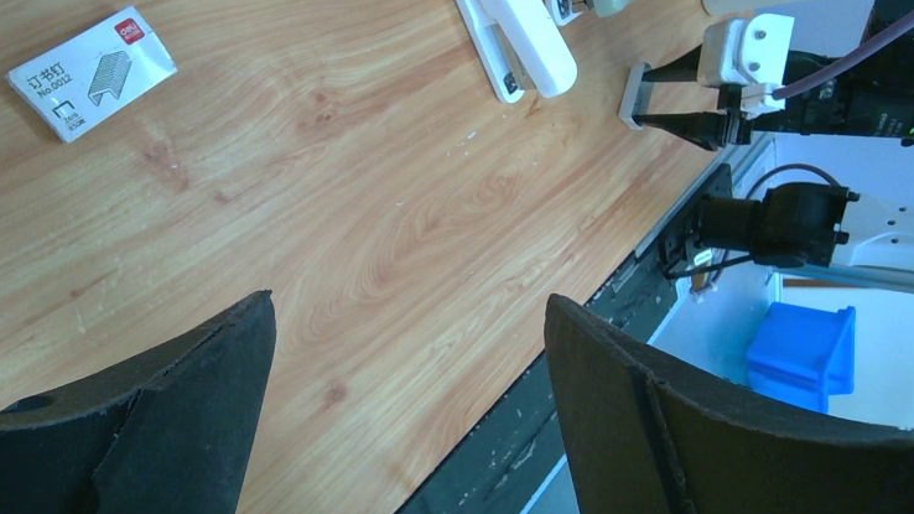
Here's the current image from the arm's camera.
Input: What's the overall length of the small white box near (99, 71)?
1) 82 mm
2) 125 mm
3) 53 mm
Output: 3) 53 mm
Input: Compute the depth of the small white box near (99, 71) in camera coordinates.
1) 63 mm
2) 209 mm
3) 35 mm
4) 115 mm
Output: 2) 209 mm
